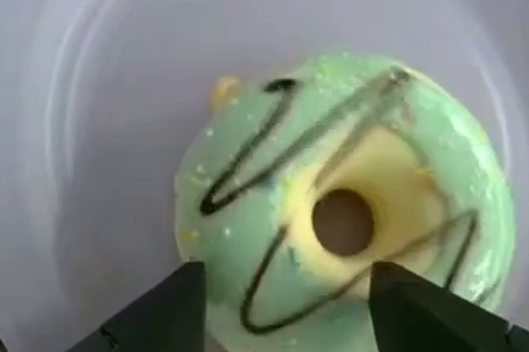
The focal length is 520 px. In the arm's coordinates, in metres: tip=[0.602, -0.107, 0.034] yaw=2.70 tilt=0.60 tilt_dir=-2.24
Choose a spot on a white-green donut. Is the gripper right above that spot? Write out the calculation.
White-green donut: at (345, 221)
Where the gripper would land: (298, 289)
Error right in the picture ≈ 0.015 m
Error up in the picture ≈ 0.018 m
Picture right, in the arm's axes = (cos(yaw), sin(yaw)) = (cos(2.70), sin(2.70)) = (-0.904, 0.427)
Picture up, in the arm's axes = (-sin(yaw), cos(yaw)) = (-0.427, -0.904)
Move = error right × picture right + error up × picture up = 0.015 × (-0.904, 0.427) + 0.018 × (-0.427, -0.904) = (-0.021, -0.010) m
Goal = tip + move = (0.602, -0.107) + (-0.021, -0.010) = (0.581, -0.117) m
Length of the move = √((-0.021)² + (-0.010)²) = 0.023 m
Lined up (within 0.02 m)? 0.023 ≥ 0.02, so no
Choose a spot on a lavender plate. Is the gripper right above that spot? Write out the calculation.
Lavender plate: at (63, 109)
Where the gripper would land: (298, 289)
Error right in the picture ≈ -0.056 m
Error up in the picture ≈ 0.046 m
Picture right, in the arm's axes = (cos(yaw), sin(yaw)) = (cos(2.70), sin(2.70)) = (-0.904, 0.427)
Picture up, in the arm's axes = (-sin(yaw), cos(yaw)) = (-0.427, -0.904)
Move = error right × picture right + error up × picture up = -0.056 × (-0.904, 0.427) + 0.046 × (-0.427, -0.904) = (0.031, -0.065) m
Goal = tip + move = (0.602, -0.107) + (0.031, -0.065) = (0.633, -0.172) m
Length of the move = √(0.031² + (-0.065)²) = 0.072 m
Lined up (within 0.02 m)? 0.072 ≥ 0.02, so no
